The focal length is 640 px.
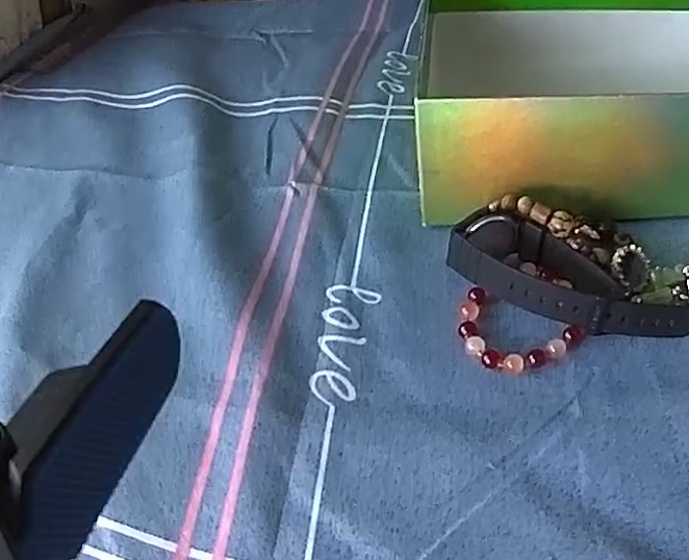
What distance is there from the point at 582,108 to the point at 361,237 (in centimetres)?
12.6

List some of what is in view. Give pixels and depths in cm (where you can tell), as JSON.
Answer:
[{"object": "red bead bracelet", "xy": [520, 348]}, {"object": "open green box", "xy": [656, 140], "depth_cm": 26.6}, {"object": "black watch", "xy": [540, 280], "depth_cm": 25.5}, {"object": "brown bead bracelet", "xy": [570, 227]}]

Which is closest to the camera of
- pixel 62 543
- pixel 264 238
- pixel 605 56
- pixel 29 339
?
pixel 62 543

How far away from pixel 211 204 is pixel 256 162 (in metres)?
0.052

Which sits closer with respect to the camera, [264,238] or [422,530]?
[422,530]

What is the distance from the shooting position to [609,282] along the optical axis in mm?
258

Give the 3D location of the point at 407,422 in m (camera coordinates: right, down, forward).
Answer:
(0.023, 0.055, 0.243)

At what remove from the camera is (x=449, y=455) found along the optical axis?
22.9cm

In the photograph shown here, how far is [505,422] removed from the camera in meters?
0.236

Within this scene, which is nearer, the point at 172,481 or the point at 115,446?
the point at 115,446

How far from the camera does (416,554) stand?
20.3 centimetres

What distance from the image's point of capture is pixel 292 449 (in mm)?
241

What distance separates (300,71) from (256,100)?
1.79 inches

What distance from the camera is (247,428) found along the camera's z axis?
0.249 meters

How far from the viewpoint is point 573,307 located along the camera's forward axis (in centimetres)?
25.2

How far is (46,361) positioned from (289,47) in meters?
0.342

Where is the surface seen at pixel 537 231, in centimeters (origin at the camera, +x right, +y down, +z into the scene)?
(8.7, -2.0, 27.9)

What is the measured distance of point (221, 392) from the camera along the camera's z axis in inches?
10.36
